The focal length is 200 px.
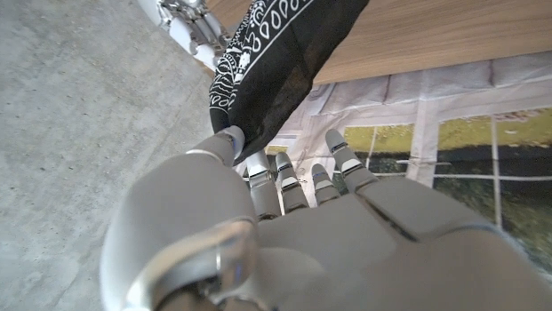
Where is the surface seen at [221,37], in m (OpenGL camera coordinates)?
(-0.072, 0.142, -0.262)

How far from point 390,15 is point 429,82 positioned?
16.7 centimetres

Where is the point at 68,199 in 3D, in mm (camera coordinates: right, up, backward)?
(-638, -124, -585)

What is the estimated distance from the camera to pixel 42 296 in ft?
1.822

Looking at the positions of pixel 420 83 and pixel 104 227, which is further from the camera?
pixel 104 227

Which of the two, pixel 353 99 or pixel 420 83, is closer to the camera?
pixel 420 83

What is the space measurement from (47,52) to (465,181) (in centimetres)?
100.5

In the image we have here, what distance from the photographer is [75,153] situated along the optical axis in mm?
590

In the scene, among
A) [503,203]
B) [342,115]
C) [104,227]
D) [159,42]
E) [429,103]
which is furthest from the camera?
[159,42]

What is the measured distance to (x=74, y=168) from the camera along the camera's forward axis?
1.939ft

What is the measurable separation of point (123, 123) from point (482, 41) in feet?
3.206

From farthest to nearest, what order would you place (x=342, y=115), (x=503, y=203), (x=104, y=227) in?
1. (x=104, y=227)
2. (x=342, y=115)
3. (x=503, y=203)

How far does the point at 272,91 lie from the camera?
0.439 feet

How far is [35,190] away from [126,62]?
0.440m

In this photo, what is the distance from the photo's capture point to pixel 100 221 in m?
0.647

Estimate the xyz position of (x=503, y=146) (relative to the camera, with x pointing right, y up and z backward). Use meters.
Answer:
(0.359, 0.013, -0.324)

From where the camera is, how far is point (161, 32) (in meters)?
0.748

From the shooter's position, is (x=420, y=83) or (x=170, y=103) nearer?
(x=420, y=83)

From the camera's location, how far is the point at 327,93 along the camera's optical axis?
26.08 inches

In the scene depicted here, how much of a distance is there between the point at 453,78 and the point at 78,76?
996 millimetres

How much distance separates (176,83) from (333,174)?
70.5cm

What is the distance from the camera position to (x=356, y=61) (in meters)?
0.548

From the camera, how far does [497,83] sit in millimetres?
389
